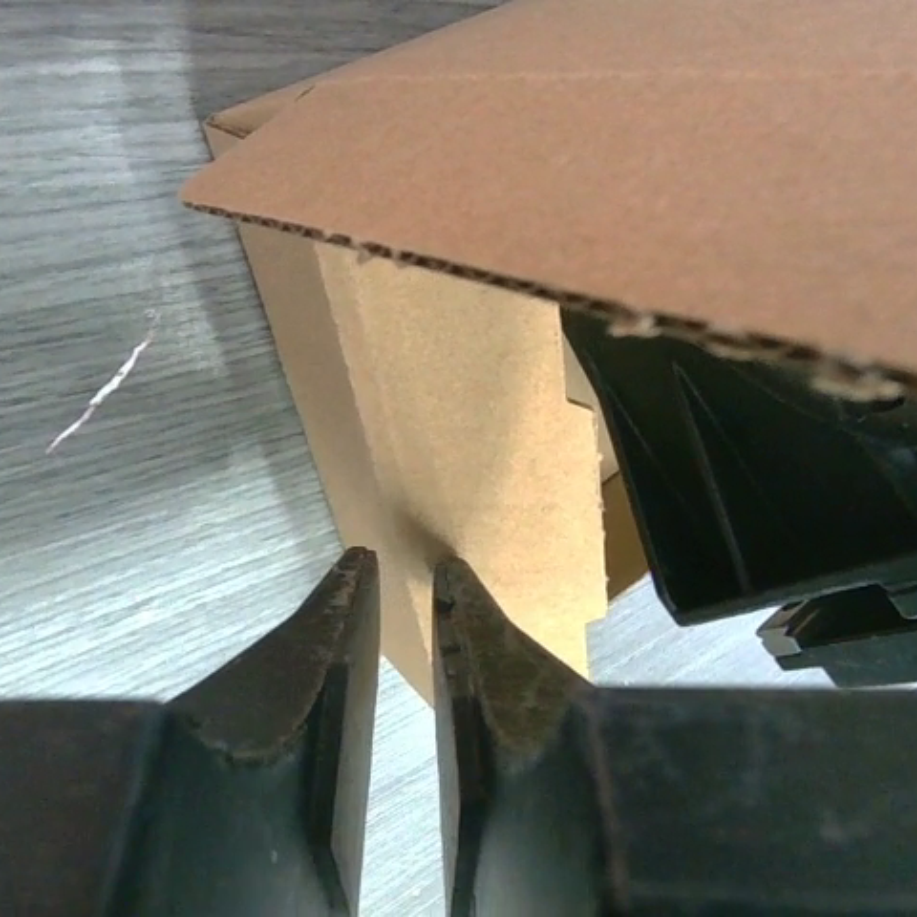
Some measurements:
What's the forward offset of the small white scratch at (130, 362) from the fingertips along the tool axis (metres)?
0.019 metres.
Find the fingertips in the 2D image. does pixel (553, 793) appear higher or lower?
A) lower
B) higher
A
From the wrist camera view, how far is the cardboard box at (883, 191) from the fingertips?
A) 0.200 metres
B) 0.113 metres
B
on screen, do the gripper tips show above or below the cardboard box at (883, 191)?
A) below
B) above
A
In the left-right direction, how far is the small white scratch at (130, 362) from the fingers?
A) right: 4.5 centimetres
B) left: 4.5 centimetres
B
